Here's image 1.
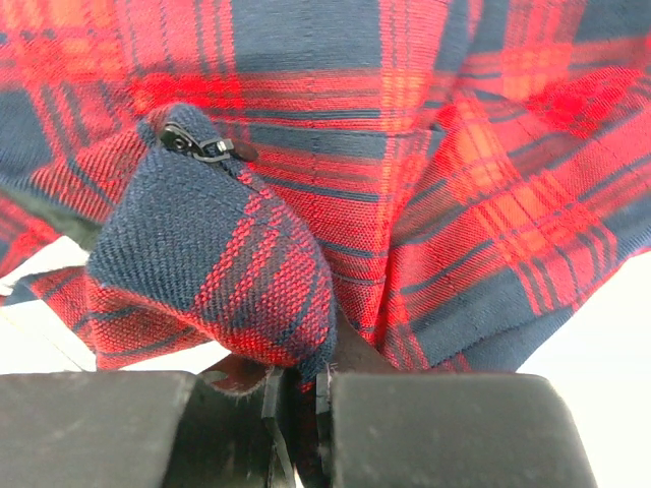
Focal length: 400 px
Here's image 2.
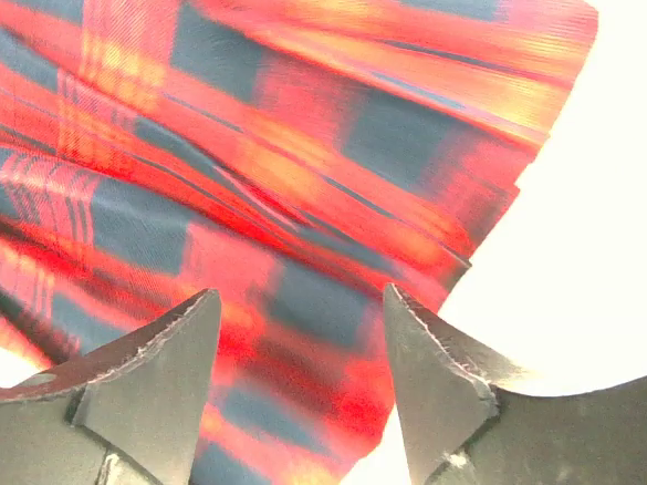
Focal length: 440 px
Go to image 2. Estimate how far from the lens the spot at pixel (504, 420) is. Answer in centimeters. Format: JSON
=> {"result_cm": 5.5}
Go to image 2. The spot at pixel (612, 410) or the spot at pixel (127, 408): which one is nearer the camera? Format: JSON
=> {"result": "spot at pixel (612, 410)"}
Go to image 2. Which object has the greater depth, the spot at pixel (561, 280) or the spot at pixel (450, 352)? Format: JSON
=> {"result": "spot at pixel (561, 280)"}
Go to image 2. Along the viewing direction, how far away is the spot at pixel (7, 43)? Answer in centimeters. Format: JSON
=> {"result_cm": 18.9}
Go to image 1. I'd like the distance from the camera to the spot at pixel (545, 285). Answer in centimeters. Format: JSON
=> {"result_cm": 24.1}
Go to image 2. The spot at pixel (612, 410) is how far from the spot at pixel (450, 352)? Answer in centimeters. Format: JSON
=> {"result_cm": 4.9}
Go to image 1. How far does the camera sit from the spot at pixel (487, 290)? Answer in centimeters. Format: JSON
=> {"result_cm": 24.4}
